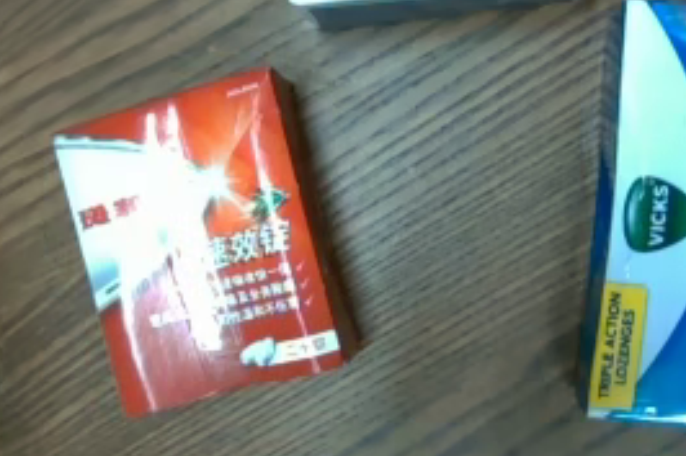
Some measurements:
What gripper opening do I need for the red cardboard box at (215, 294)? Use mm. ~68mm
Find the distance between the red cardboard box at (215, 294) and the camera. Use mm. ~238mm
